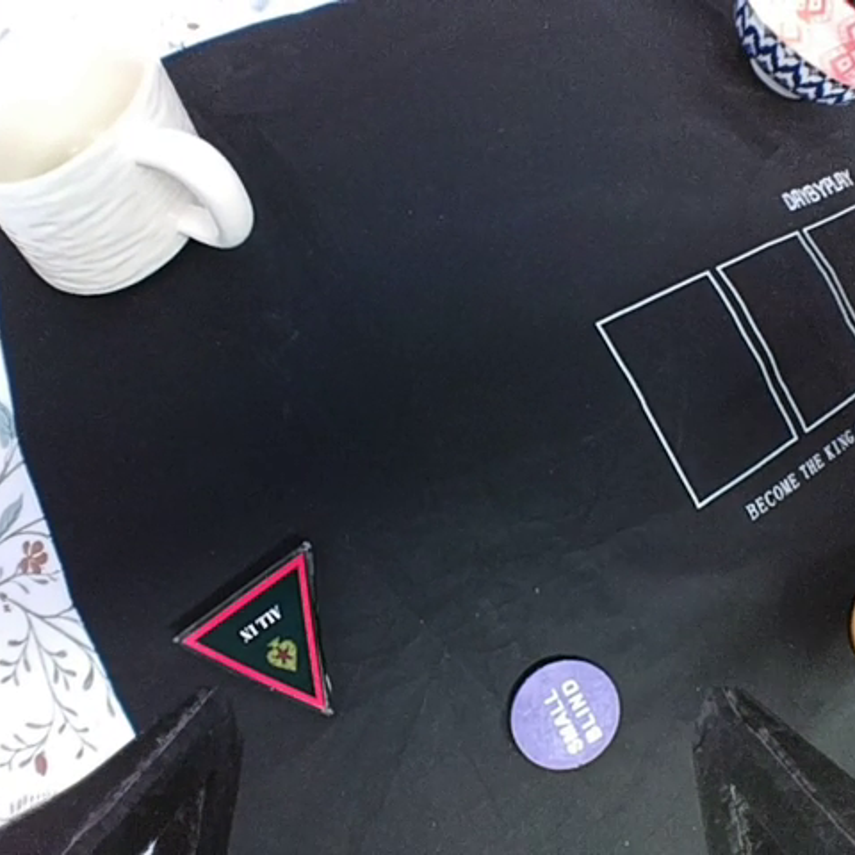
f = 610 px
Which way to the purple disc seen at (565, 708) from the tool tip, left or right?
With respect to the fingers, the purple disc seen at (565, 708) is located on the right.

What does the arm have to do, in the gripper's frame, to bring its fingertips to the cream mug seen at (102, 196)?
The TCP reaches the cream mug seen at (102, 196) after a tool-frame translation of 134 mm to the left, 81 mm up and 139 mm forward.

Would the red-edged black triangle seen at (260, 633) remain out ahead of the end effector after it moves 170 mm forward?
No

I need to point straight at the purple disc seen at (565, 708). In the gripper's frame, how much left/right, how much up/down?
Aligning the claw with the purple disc seen at (565, 708) in the gripper's own frame takes 40 mm to the right and 117 mm down.

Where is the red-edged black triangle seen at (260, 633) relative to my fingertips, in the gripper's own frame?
Measured from the fingertips in the gripper frame, the red-edged black triangle seen at (260, 633) lies 79 mm to the left, 77 mm down and 94 mm forward.

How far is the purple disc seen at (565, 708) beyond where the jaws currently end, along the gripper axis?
The purple disc seen at (565, 708) lies ahead of the gripper tips, along the gripper axis, by 93 mm.

